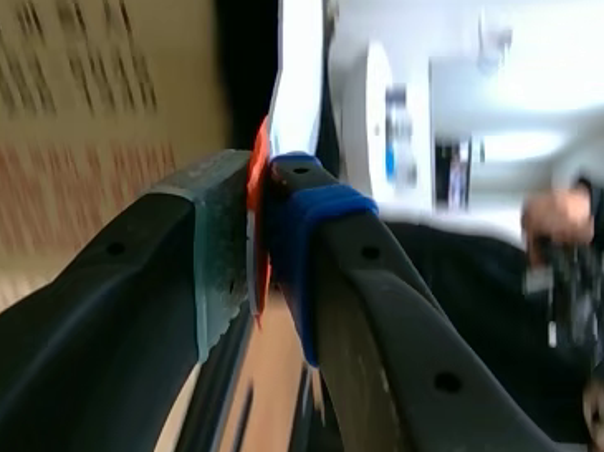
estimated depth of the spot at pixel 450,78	258.2 cm.
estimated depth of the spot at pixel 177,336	9.1 cm.
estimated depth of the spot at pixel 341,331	8.3 cm.
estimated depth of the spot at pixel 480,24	240.8 cm.
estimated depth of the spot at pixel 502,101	274.8 cm.
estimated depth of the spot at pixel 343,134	219.1 cm.
